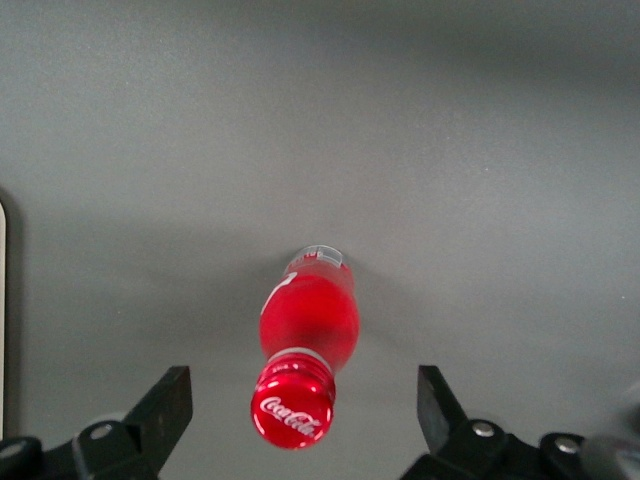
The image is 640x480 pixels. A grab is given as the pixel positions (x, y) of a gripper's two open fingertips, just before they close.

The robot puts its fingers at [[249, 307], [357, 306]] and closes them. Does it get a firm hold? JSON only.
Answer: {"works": false, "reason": "slips"}

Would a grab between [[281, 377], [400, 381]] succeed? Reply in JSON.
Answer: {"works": false, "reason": "finger_hits_object"}

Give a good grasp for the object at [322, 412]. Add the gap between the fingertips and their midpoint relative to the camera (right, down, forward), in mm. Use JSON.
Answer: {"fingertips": [[235, 362], [360, 378]], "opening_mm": 52, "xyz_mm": [-11, 53, 158]}

